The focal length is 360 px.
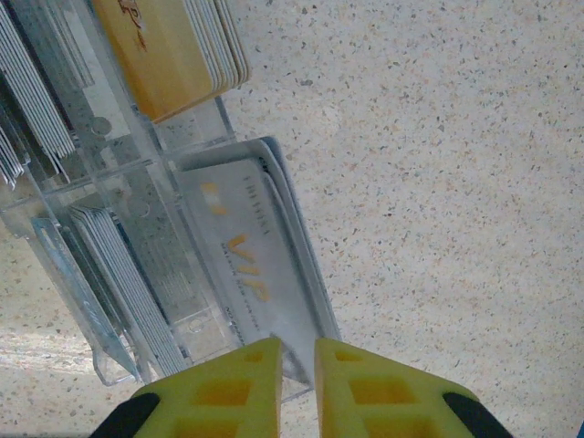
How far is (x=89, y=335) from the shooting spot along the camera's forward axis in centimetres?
19.9

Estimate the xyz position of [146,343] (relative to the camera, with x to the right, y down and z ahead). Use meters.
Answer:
(-0.057, 0.047, 0.139)

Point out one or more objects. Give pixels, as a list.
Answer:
- pale grey card (242, 265)

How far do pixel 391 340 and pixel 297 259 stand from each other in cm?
19.9

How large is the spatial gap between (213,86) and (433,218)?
0.700ft

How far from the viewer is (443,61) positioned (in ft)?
0.77

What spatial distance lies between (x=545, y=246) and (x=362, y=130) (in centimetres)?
20.4

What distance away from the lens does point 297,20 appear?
20.1 centimetres

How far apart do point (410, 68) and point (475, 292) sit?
18.2 centimetres

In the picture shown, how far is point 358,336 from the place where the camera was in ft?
0.86

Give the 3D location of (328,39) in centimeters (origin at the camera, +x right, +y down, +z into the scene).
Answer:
(2.1, -10.7, 20.8)

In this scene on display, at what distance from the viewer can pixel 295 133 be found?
21.4 centimetres

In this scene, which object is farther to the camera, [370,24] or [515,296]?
[515,296]

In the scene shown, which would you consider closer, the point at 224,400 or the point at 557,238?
the point at 224,400

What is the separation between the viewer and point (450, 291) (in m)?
0.28

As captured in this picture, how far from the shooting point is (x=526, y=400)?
341 millimetres

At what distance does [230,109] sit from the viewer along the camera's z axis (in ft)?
0.66

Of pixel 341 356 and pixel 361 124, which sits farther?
pixel 361 124
